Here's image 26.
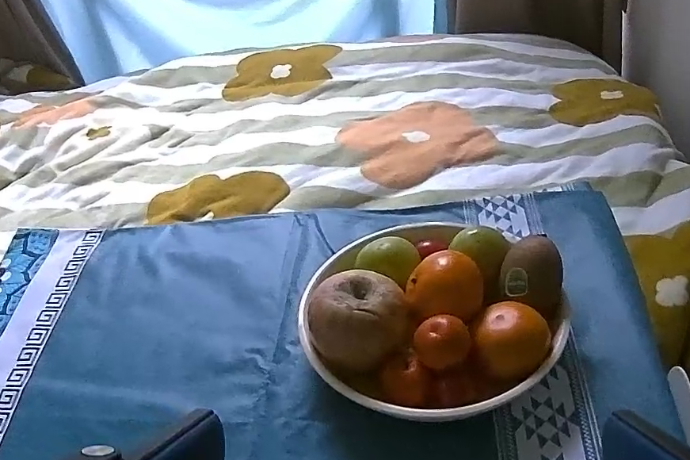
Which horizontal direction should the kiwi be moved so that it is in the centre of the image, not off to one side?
left

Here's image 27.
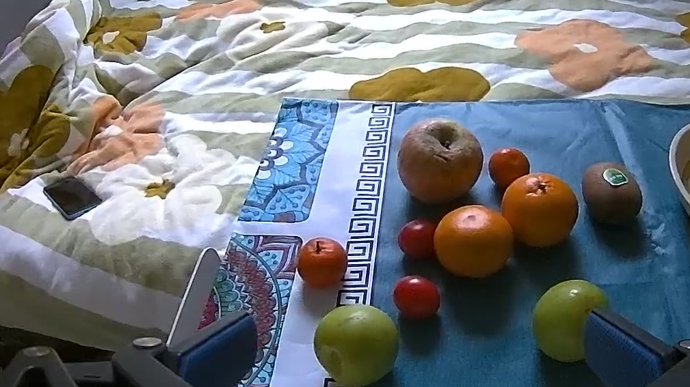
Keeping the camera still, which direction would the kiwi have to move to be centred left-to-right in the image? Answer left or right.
left

